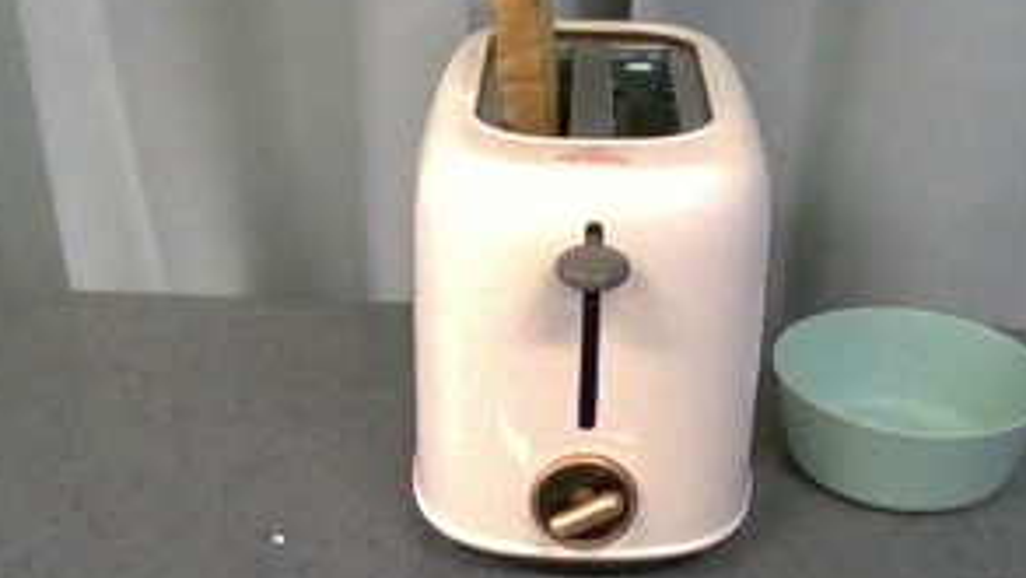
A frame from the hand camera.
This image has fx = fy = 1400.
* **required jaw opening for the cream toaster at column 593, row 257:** 12 cm
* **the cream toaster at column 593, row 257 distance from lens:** 45 cm
